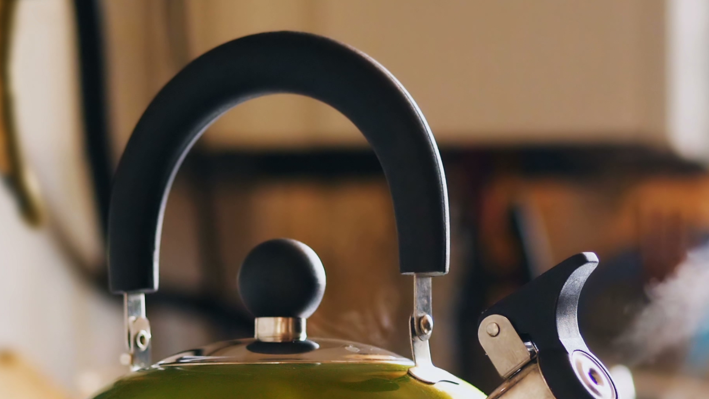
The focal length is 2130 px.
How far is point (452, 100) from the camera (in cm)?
149.7
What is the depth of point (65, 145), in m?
1.415
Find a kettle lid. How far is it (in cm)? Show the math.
Location: (282, 313)
Opposite edges: (162, 361), (408, 361)
Size in the image = 408 - 162 = 246 px
Physical size ≈ 8.6 cm
Depth = focal length * physical size / size in the image = 2130 * 8.6 / 246 = 74.5 cm
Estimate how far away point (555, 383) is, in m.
0.690
